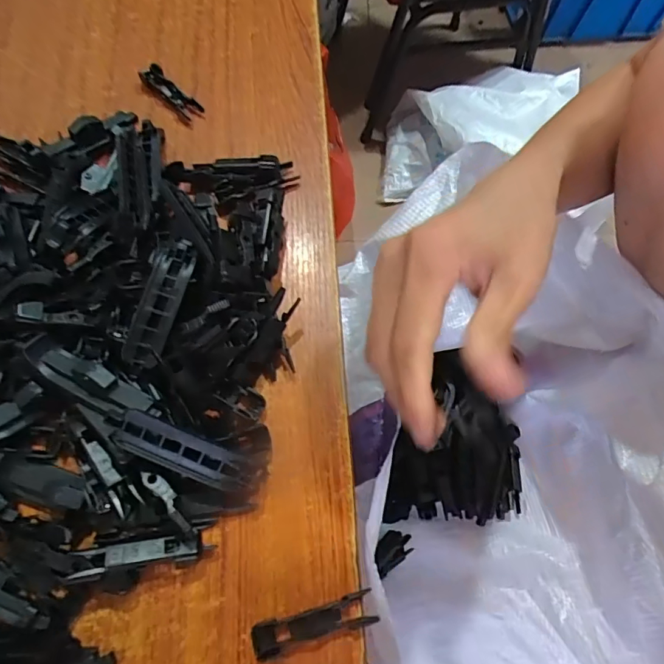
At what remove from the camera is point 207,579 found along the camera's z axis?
21.8 cm

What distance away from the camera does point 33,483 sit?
224 mm

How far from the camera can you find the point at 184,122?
0.317 metres

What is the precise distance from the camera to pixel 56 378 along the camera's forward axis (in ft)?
0.736

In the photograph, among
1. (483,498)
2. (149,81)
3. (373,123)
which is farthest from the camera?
(373,123)

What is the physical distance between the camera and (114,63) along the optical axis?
1.118ft

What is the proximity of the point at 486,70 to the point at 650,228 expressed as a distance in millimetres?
960

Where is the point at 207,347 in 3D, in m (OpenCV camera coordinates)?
(-0.063, 0.008, 0.235)

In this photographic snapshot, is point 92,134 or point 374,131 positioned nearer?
point 92,134

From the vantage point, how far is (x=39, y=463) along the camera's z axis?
230 mm

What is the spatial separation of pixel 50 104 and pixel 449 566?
1.485ft

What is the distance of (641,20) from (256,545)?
5.313 ft

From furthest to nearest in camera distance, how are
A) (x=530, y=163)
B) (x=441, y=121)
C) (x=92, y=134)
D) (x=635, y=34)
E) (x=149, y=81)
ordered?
(x=635, y=34)
(x=441, y=121)
(x=149, y=81)
(x=92, y=134)
(x=530, y=163)

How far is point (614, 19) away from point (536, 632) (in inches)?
58.92

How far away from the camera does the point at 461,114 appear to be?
901mm

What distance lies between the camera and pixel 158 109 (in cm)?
32.6

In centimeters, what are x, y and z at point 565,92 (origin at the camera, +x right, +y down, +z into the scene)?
(46.8, -48.1, 93.2)

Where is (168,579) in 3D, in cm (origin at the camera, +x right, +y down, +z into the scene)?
(-7.6, 11.6, 21.8)

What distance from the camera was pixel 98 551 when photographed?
8.13 inches

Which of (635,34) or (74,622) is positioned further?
(635,34)

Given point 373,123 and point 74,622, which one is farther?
point 373,123

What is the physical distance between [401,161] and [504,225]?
88.6 cm

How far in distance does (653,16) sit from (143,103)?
1501 millimetres
